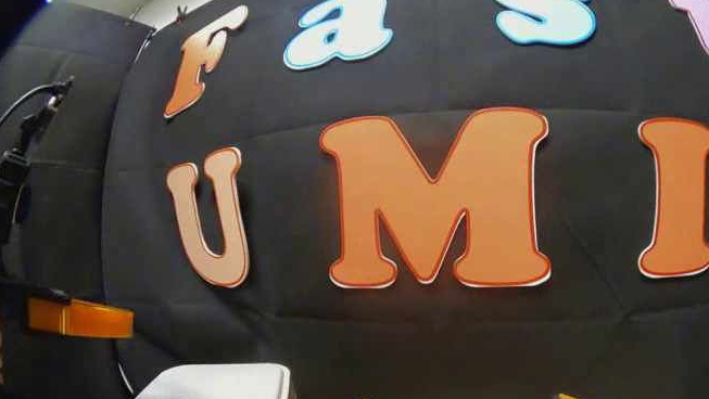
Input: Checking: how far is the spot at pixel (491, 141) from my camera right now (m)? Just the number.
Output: 0.485
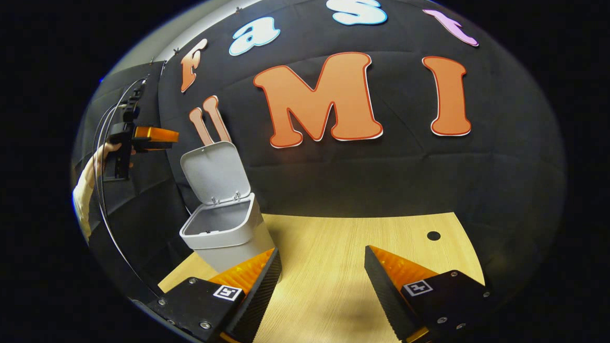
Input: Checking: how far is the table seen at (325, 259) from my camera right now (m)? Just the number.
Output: 0.471
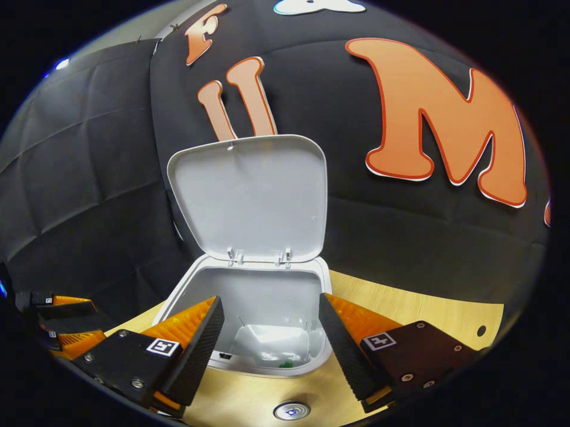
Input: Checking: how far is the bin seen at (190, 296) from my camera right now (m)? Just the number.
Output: 0.230
